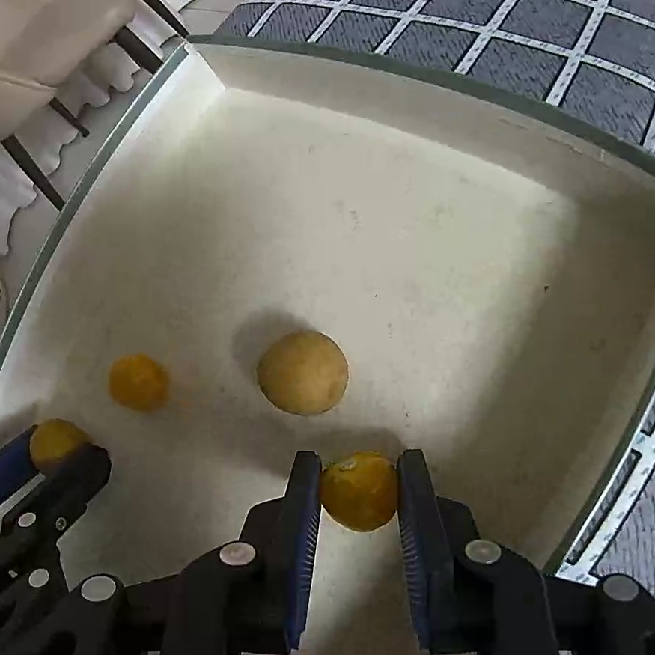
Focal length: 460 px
If the tan round fruit seen at <302, 373> were slid to the cream square tray seen at <442, 87>, which way would it move in the image, down or up? -> Up.
To get to the small orange fruit seen at <139, 381> in this view, which way must the tan round fruit seen at <302, 373> slide, left or right? -> Left.
Is the tan round fruit seen at <302, 373> narrow enough to fit between gripper fingers opened all the way to 10mm? -> No.
When the tan round fruit seen at <302, 373> is moved to the cream square tray seen at <442, 87>, does it go right or left in the photo? -> Right.
If the robot picked up the small orange fruit seen at <139, 381>, which way would it have to carry it in the image to reach the cream square tray seen at <442, 87>, down or up? -> Up.
